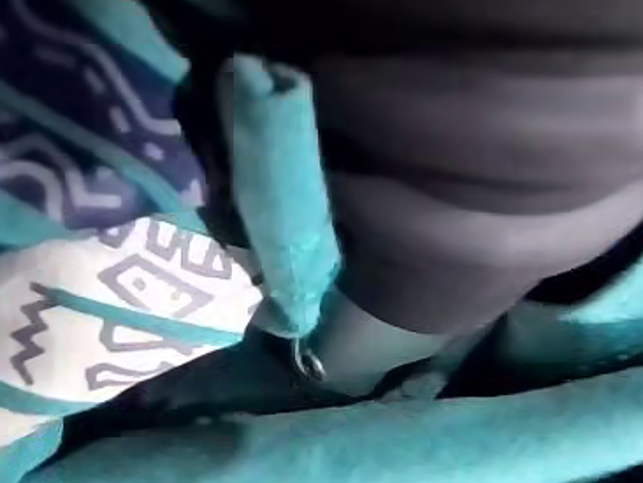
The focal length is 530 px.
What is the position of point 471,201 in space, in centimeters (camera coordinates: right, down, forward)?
(1.9, -0.5, 7.1)

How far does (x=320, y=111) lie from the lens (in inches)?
2.59

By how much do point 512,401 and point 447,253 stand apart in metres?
0.03

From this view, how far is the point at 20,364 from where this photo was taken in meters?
0.06

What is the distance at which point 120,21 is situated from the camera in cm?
5.9

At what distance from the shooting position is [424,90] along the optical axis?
6.1cm

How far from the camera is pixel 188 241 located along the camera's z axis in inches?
2.53

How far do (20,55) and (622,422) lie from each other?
8.9 centimetres

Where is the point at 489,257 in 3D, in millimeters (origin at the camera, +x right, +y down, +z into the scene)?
(22, 2, 73)

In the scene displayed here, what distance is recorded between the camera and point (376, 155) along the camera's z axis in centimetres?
6.7

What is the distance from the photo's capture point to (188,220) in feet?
0.21

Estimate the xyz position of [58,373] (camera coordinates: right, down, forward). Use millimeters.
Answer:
(-32, 16, 61)

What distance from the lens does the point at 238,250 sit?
6.5 centimetres

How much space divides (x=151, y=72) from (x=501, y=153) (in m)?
0.04

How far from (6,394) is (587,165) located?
2.97 inches

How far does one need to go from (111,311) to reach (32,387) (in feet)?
0.04

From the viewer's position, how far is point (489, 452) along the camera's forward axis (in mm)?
75

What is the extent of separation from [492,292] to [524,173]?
1.6cm
